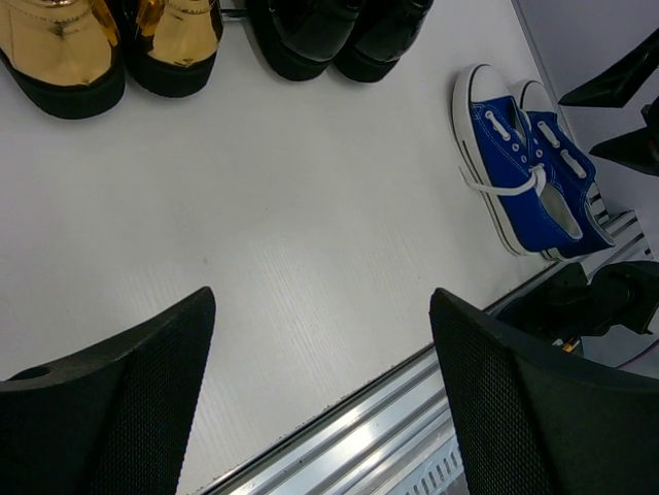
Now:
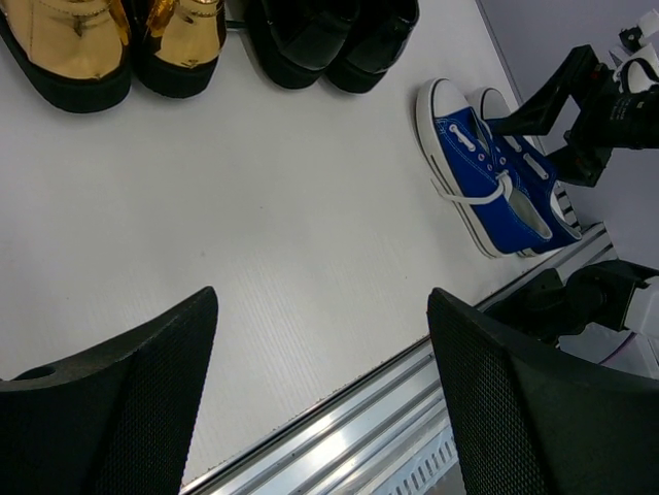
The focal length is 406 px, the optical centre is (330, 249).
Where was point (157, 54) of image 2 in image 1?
[150, 53]
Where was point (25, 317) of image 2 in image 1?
[25, 330]
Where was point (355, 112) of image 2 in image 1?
[367, 103]
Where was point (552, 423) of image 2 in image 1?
on the gripper
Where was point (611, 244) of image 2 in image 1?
[641, 234]
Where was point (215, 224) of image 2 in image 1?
[218, 228]
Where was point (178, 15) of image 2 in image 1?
[168, 14]
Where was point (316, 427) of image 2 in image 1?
[323, 434]
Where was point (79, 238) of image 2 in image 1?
[78, 249]
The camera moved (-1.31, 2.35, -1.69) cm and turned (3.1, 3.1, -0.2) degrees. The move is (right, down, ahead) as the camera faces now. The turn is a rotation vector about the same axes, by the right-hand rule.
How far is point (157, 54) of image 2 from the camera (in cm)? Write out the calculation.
In image 1: (150, 53)
Lens distortion: small
With the camera's turn undone = (150, 53) rotated by (-3.1, -3.1, 0.2) degrees = (129, 74)
Shift in x = 129 − 157 = -28 px
Pixels from centre = 129 − 330 = -201 px
Depth = (focal length × move right − pixels from centre × move ahead) ÷ shift = (406 × (-1.31) − (-201) × (-1.69)) ÷ (-28) = (-531.86 − 339.69) ÷ (-28) = -871.55 ÷ (-28) = 31.1 cm
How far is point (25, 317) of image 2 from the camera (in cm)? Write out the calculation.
In image 1: (25, 330)
Lens distortion: small
With the camera's turn undone = (25, 330) rotated by (-3.1, -3.1, 0.2) degrees = (-15, 356)
Shift in x = -15 − 25 = -40 px
Pixels from centre = -15 − 330 = -345 px
Depth = (focal length × move right − pixels from centre × move ahead) ÷ shift = (406 × (-1.31) − (-345) × (-1.69)) ÷ (-40) = (-531.86 − 583.05) ÷ (-40) = -1114.91 ÷ (-40) = 27.9 cm
